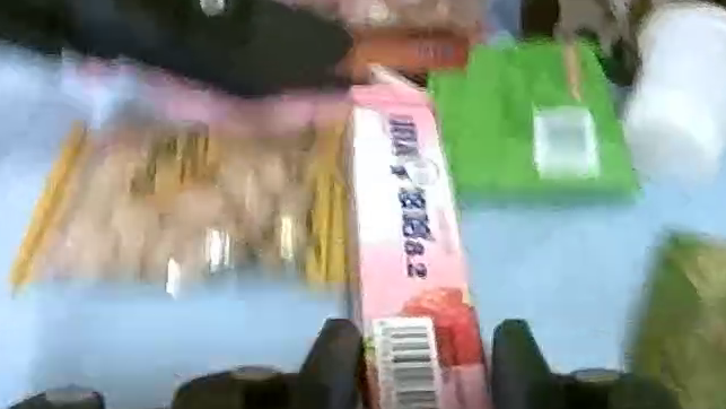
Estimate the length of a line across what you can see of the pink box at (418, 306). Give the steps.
Actual size ≈ 1.9 cm
Endpoints: (356, 312), (471, 301)
Size in the image = √((471 − 356)² + (312 − 301)²) = 116 px
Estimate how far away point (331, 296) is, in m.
0.205
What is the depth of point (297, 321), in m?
0.197
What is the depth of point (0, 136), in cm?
27.2
